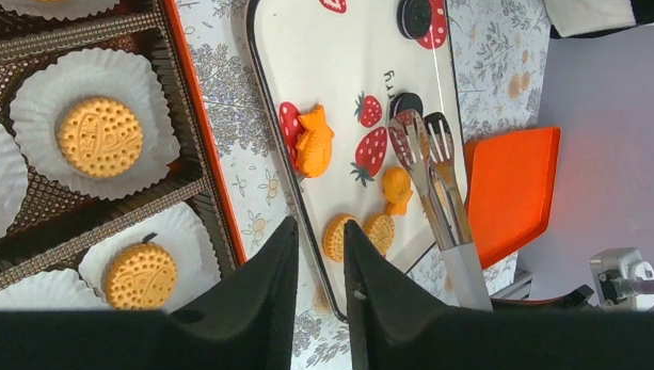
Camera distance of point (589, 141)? About 79.8 centimeters
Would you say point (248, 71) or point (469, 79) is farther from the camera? Point (469, 79)
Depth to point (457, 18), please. About 54.7 centimeters
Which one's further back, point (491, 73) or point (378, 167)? Point (491, 73)
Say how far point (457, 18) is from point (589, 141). About 41.4 centimeters
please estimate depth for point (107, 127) About 27.4 centimeters
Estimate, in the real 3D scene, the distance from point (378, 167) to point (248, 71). About 19.0 centimeters
